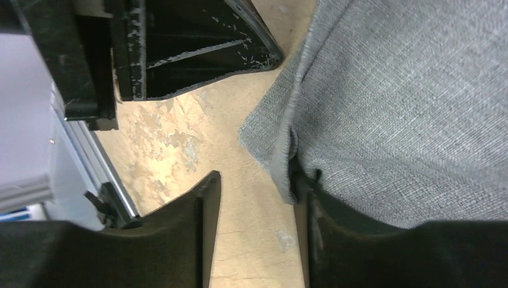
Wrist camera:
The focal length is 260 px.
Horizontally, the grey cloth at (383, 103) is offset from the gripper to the right.
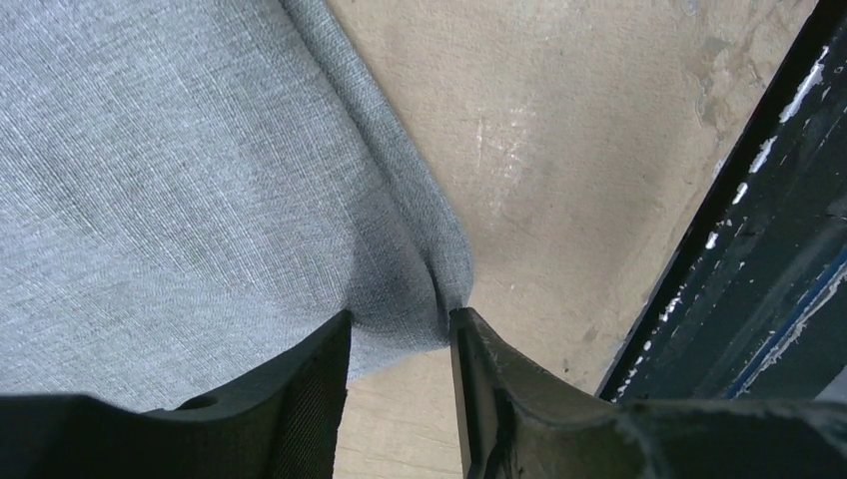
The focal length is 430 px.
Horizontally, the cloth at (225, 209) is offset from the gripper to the left.
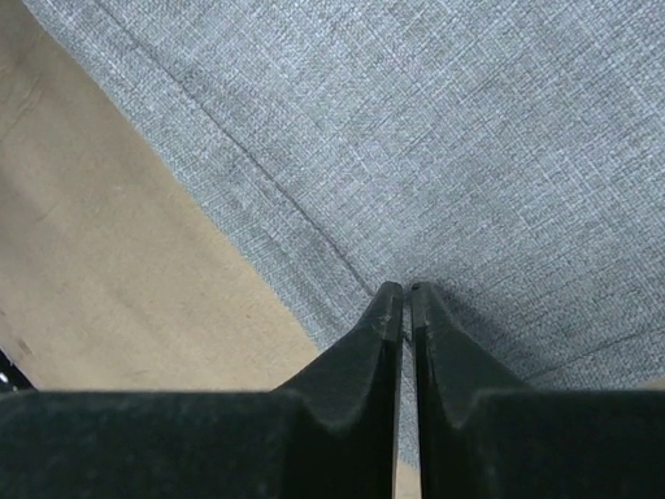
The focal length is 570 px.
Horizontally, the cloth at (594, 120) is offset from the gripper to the right.
